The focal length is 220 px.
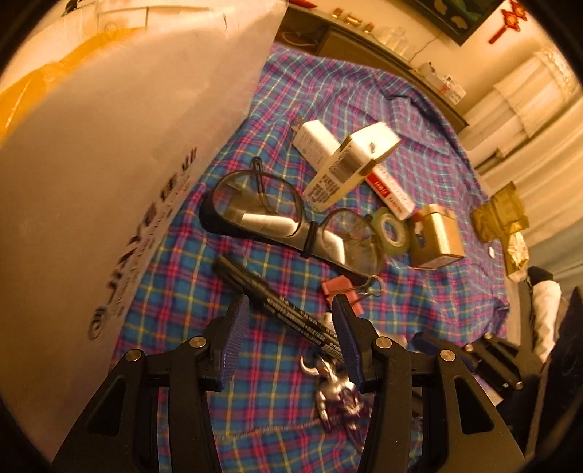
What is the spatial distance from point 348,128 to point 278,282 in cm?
21.2

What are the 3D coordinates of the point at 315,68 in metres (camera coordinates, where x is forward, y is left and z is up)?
(0.257, -0.039, 0.253)

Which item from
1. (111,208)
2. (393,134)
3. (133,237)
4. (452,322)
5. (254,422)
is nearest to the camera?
(111,208)

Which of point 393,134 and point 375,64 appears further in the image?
point 375,64

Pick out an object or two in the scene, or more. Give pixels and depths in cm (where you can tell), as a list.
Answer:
- white foam box (109, 153): 4.4 cm
- plaid cloth (175, 298): 11.8 cm
- tape roll (392, 229): 19.9 cm
- gold bag (501, 213)
- black marker (281, 309): 12.6 cm
- pink binder clip (343, 291)

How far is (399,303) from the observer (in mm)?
178

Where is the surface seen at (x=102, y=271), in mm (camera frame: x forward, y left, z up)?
(64, 71, -12)

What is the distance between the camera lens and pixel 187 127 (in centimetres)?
8.6

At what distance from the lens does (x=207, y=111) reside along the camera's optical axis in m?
0.10

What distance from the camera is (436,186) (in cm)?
26.9

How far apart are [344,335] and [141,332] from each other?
0.11m

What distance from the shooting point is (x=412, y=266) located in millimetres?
197

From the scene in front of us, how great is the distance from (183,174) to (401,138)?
310 millimetres

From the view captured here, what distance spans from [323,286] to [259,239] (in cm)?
5.6

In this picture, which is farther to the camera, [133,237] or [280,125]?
[280,125]

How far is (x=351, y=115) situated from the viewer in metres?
0.27

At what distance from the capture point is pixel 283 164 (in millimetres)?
186

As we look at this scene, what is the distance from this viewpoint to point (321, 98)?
226mm
